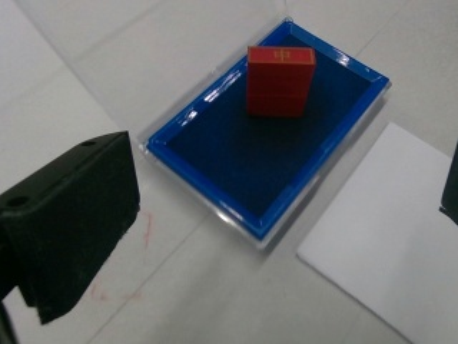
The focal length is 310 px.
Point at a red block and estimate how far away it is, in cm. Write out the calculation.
Location: (281, 80)
Edges: (246, 81), (311, 81)
Apparent span = 311 − 246 = 65 px
Real span ≈ 3.3 cm
Distance from the camera = focal length × real span / apparent span = 310 × 3.3 / 65 = 15.7 cm
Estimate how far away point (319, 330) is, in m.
0.15
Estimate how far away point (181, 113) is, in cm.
17.6
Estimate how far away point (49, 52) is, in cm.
21.1
